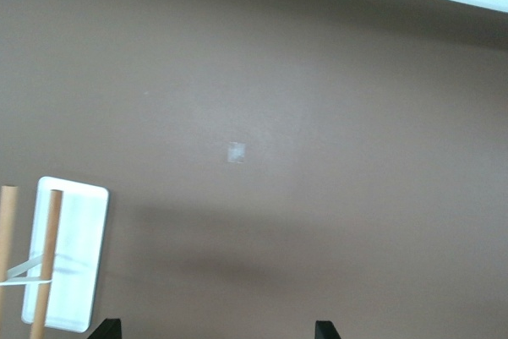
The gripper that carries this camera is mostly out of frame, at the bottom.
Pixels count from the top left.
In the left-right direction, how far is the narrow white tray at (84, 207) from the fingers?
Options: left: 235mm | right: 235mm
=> left: 235mm
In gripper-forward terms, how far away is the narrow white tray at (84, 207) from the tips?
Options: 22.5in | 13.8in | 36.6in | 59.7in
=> 13.8in
